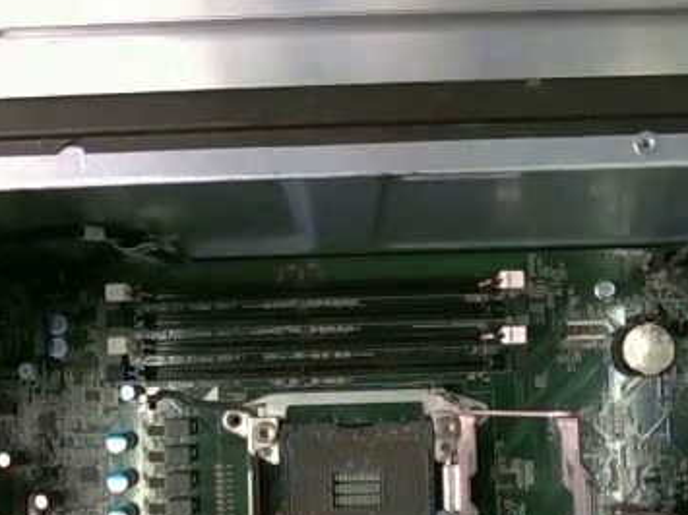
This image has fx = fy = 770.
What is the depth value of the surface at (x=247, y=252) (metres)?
0.303 m.

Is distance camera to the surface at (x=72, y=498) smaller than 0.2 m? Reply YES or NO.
NO.

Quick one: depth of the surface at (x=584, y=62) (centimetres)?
33.9 cm.

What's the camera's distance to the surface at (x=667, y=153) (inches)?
6.2 in.

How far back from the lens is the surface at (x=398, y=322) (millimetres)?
299 mm.

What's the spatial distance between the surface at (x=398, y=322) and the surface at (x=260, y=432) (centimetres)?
6.8 cm.

